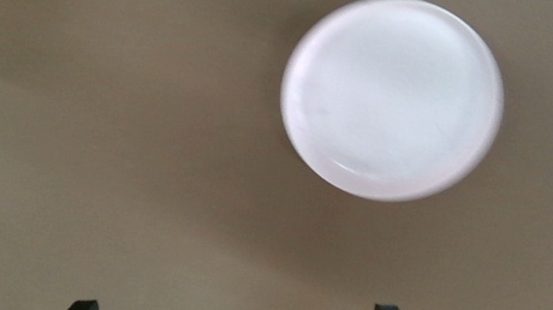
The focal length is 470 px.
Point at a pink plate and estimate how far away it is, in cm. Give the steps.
Location: (393, 97)
Endpoints: (317, 24), (467, 173)
Size in pixels = √((467 - 317)² + (173 - 24)²) = 211 px
True size ≈ 18.8 cm
Distance = focal length × true size / size in pixels = 470 × 18.8 / 211 = 41.9 cm
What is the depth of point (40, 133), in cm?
52.1
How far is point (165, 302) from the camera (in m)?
0.58
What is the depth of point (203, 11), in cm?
42.7
